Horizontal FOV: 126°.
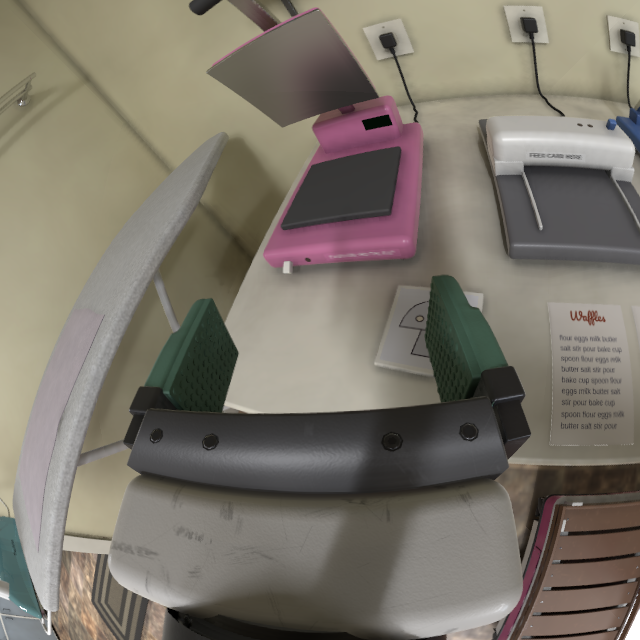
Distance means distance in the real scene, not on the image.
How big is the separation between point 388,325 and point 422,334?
0.036 metres

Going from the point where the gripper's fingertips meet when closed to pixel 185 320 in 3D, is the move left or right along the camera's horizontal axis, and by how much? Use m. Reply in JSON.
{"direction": "left", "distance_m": 0.059}

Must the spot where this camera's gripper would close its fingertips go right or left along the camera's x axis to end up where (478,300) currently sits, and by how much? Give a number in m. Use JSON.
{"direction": "right", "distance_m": 0.147}

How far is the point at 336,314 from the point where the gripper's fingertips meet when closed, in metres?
0.189

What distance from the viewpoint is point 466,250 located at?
0.933 feet

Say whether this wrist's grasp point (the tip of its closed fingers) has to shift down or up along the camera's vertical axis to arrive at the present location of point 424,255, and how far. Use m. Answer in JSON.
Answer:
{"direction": "up", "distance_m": 0.072}

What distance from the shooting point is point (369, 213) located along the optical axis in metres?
0.308

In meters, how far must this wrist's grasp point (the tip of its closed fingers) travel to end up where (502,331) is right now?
0.189

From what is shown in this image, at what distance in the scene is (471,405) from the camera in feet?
0.199

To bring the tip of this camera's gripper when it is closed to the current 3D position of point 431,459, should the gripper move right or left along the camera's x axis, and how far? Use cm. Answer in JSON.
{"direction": "right", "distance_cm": 2.2}

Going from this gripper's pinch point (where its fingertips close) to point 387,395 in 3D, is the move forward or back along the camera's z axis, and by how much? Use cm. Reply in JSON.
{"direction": "forward", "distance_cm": 11.8}

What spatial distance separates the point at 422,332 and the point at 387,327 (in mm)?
35

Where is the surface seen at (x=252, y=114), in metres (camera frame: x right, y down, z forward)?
(-0.187, -0.570, 0.655)

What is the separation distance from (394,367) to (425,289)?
86 mm

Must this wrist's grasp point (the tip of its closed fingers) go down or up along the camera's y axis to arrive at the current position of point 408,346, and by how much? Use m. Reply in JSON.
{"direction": "down", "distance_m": 0.025}

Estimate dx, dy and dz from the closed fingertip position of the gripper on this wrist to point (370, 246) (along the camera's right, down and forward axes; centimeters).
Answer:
(5.2, -7.8, 17.0)

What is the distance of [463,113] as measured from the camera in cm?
42.6

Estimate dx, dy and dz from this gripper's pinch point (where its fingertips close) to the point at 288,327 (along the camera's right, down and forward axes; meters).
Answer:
(-0.039, 0.009, 0.210)

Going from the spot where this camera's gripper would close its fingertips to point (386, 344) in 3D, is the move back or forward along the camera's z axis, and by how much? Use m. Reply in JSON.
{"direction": "forward", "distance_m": 0.136}

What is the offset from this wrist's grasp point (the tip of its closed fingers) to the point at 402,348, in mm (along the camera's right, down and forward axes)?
(74, 26, 127)
